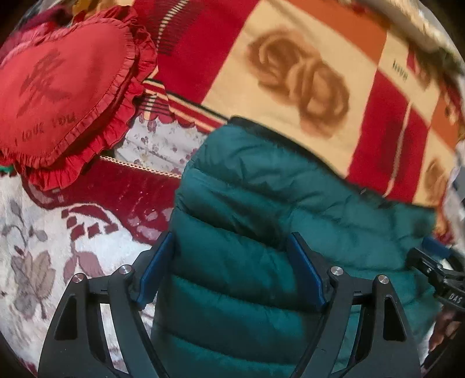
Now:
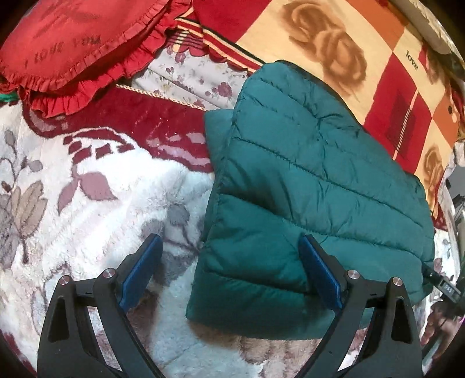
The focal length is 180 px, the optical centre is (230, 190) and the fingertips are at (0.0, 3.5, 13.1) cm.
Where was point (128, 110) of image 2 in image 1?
[112, 185]
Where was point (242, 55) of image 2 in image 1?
[209, 117]
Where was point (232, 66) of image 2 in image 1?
[201, 130]
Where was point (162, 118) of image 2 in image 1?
[142, 192]
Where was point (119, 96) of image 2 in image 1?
[104, 169]
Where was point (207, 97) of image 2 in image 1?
[181, 165]
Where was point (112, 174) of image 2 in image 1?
[101, 255]
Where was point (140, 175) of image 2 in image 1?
[122, 257]
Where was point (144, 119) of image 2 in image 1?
[126, 194]
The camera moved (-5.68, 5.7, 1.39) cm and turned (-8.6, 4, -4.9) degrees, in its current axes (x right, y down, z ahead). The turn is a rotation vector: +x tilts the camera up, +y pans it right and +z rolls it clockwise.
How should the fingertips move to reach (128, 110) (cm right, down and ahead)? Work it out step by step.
In image 1: (112, 185)
Lens distortion: too large to triangulate
Depth by eye ≈ 21.9 cm
Right of the camera ≈ -15.3 cm
Down from the camera ≈ -12.0 cm
From the fingertips = (right, down, depth) - fingertips = (-15.3, -12.0, 21.9) - (0.0, 3.5, 13.1) = (-15.3, -15.5, 8.8) cm
Between the fingers? no
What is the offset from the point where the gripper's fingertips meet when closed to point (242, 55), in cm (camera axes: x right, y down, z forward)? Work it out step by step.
In image 1: (209, 117)
Lens distortion: too large to triangulate
Depth by eye ≈ 22.1 cm
Right of the camera ≈ 1.9 cm
Down from the camera ≈ -20.9 cm
From the fingertips = (right, down, depth) - fingertips = (1.9, -20.9, 22.1) - (0.0, 3.5, 13.1) = (1.9, -24.4, 9.0) cm
Between the fingers? no
